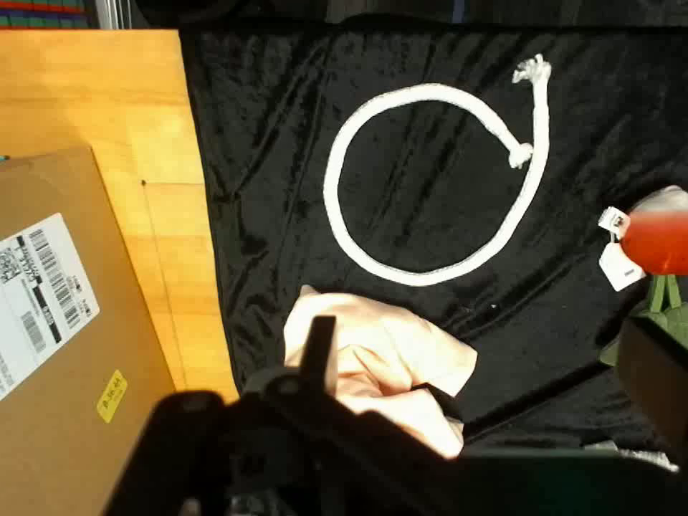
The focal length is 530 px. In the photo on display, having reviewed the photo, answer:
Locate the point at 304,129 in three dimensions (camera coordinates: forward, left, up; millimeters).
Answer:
(510, 37, 124)

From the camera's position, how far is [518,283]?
539 millimetres

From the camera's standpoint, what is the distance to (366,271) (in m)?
0.559

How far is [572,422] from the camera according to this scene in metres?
0.594

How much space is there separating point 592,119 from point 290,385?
0.449m

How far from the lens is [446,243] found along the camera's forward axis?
53.1 centimetres

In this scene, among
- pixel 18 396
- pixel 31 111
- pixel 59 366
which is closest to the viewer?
pixel 18 396

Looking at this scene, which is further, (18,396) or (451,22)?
(451,22)

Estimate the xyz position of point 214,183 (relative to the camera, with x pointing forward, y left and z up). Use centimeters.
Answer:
(54.4, 13.0, 7.5)

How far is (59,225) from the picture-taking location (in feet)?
1.596

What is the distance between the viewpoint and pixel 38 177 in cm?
47.0

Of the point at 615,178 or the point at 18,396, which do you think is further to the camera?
the point at 615,178

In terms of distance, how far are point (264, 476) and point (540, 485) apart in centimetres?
5.9

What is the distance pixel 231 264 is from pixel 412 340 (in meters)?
0.210

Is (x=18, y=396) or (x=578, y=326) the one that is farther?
(x=578, y=326)

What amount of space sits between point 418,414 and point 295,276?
0.199 meters

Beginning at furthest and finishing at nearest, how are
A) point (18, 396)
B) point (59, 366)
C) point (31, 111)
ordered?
point (31, 111) > point (59, 366) > point (18, 396)

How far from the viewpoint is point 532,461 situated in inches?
3.66

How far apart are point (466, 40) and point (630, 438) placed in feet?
1.580

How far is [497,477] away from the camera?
0.274ft

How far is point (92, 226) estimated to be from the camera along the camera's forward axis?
1.739 ft

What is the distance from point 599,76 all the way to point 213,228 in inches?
15.74

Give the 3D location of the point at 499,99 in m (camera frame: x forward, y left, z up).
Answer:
(0.469, -0.142, 0.144)
